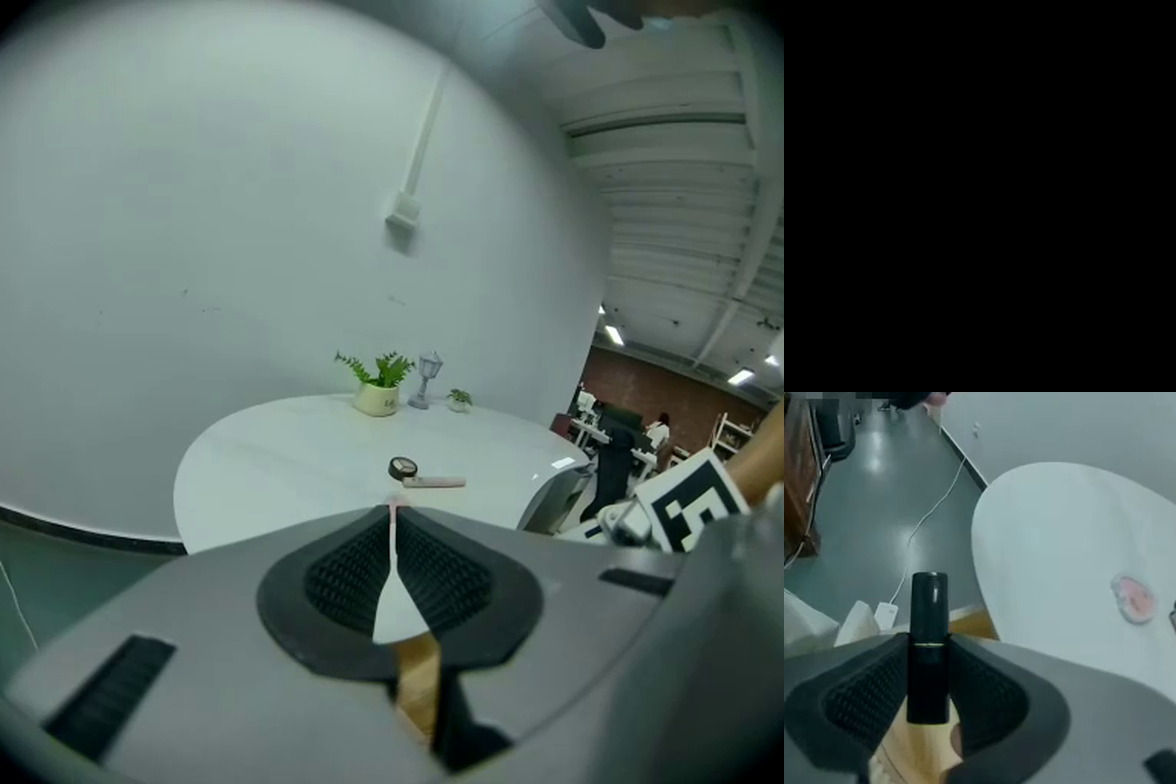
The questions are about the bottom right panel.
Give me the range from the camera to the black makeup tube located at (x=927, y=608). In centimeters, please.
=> The depth is 12.2 cm.
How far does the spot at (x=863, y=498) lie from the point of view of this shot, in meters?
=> About 1.262 m.
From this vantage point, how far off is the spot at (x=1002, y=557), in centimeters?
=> About 20.6 cm.
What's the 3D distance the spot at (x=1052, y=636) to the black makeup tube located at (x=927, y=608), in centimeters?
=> roughly 10.4 cm
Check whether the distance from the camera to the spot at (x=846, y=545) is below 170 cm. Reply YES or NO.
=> YES.
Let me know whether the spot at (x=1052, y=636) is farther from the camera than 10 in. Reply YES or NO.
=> NO.
